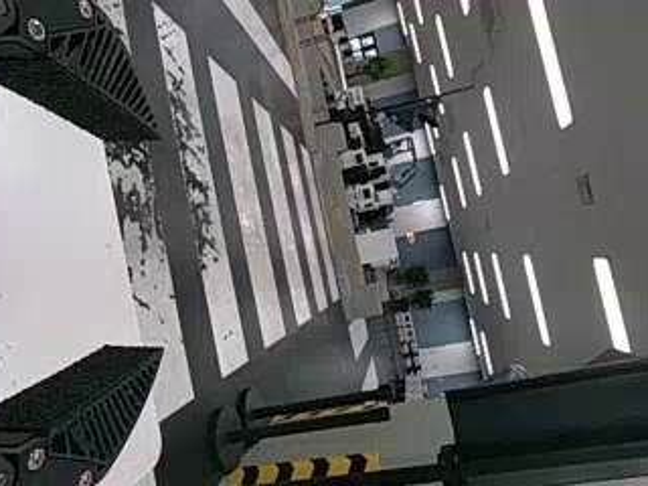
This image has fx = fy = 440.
### Depth-wise, point x=290, y=126 or point x=574, y=29: which comes first?
Point x=574, y=29.

### In this picture, how far from the camera is point x=227, y=296?
2.75 meters.

### How far back from the lens is point x=620, y=395?
1.34 meters.

